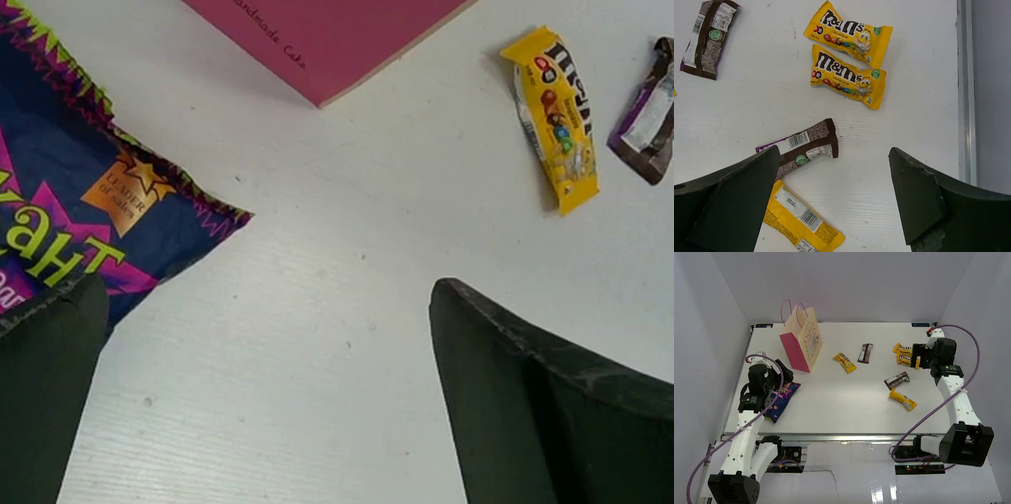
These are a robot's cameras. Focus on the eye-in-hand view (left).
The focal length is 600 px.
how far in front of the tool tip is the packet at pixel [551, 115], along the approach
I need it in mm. About 256 mm
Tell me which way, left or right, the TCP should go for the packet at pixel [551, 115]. Right
